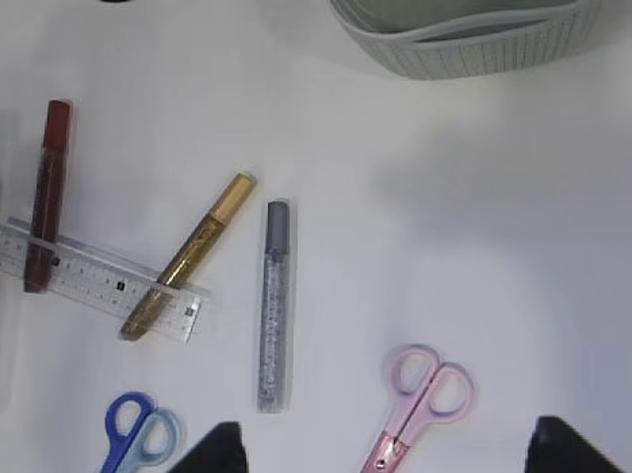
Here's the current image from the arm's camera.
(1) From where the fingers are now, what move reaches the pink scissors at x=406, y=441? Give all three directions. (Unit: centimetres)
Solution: Your fingertips get to the pink scissors at x=406, y=441 if you move the hand 1.8 cm to the right, 16.3 cm down and 21.8 cm forward.
